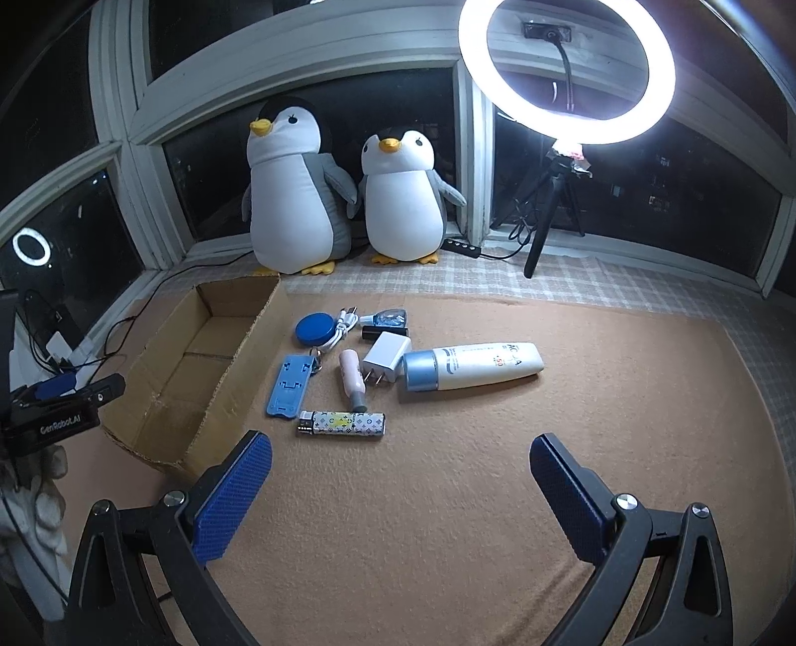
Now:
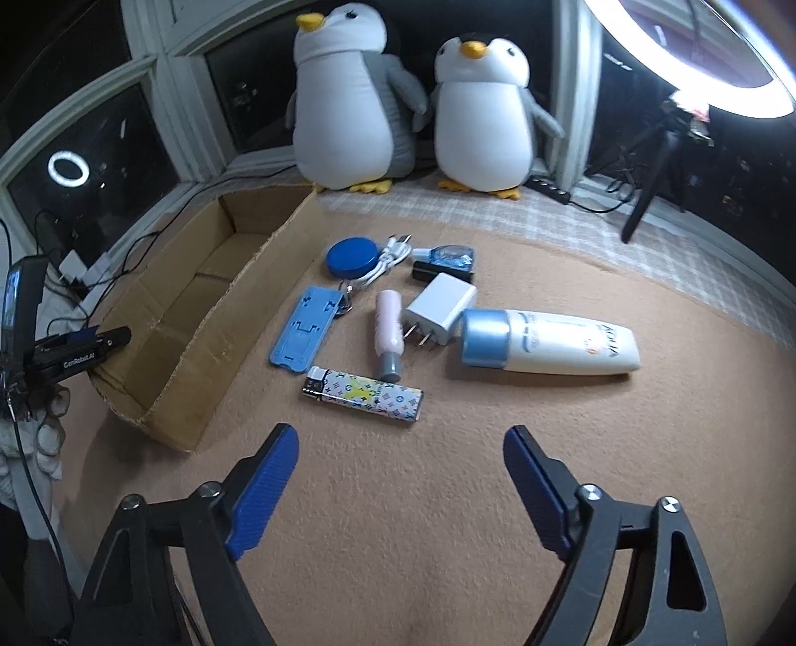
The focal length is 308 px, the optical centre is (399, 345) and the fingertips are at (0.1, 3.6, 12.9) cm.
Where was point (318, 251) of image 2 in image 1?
[287, 327]
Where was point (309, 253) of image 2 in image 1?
[281, 329]
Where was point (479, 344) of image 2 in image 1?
[417, 376]
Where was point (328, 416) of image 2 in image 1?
[320, 444]
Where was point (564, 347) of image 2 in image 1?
[479, 365]
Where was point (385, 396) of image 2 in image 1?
[358, 421]
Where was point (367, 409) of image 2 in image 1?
[347, 432]
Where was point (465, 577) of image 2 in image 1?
[444, 534]
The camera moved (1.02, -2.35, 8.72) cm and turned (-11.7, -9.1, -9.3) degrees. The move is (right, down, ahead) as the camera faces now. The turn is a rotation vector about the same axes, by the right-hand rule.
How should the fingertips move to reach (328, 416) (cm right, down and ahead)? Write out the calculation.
Match in image 1: (320, 444)
Lens distortion: too large to triangulate
Estimated depth ≈ 20.3 cm
Right of the camera ≈ -4.9 cm
Down from the camera ≈ 4.9 cm
From the fingertips = (right, down, depth) - fingertips = (-4.9, 4.9, 20.3) - (0.1, 3.6, 12.9) = (-5.0, 1.3, 7.4) cm
Between the fingers? no
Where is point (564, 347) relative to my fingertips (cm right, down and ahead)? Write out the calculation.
Match in image 1: (479, 365)
Lens distortion: too large to triangulate
Estimated depth ≈ 18.3 cm
Right of the camera ≈ 10.9 cm
Down from the camera ≈ 0.1 cm
From the fingertips = (right, down, depth) - fingertips = (10.9, 0.1, 18.3) - (0.1, 3.6, 12.9) = (10.8, -3.5, 5.4) cm
Between the fingers? no
